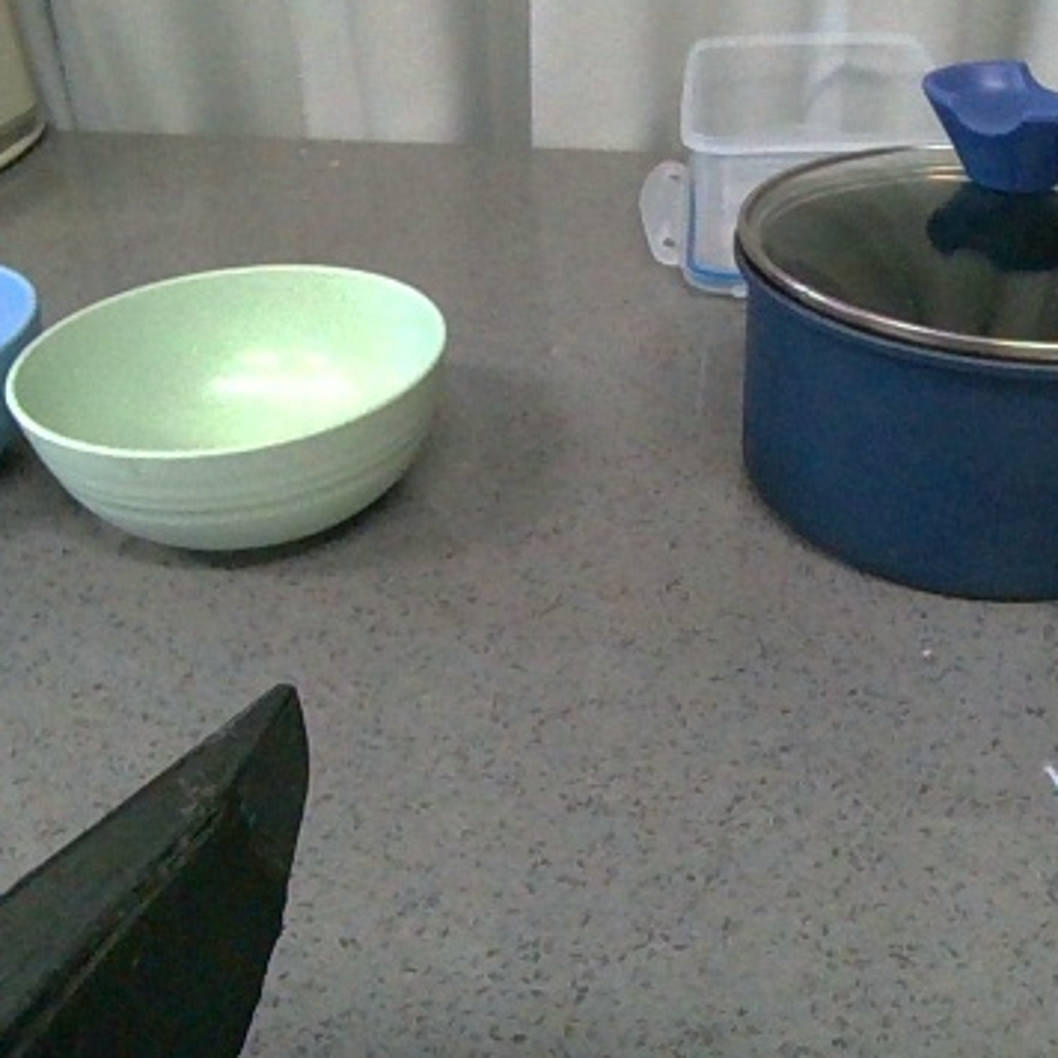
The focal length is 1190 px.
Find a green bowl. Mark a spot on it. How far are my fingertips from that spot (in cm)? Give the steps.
Where the fingertips would meet: pixel (765, 719), depth ≈ 10.0 cm
Green bowl: pixel (239, 408), depth ≈ 43.6 cm
Ahead = object depth - fingertip depth = 43.6 - 10.0 = 33.6 cm
Right of the fingertips ≈ -16.8 cm
Down from the fingertips ≈ -3.9 cm
Distance = √(ahead² + right² + down²) = √(33.6² + (-16.8)² + (-3.9)²) = 37.8 cm
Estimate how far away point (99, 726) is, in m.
0.313
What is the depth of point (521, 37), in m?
0.742
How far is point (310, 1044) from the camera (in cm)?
23.8
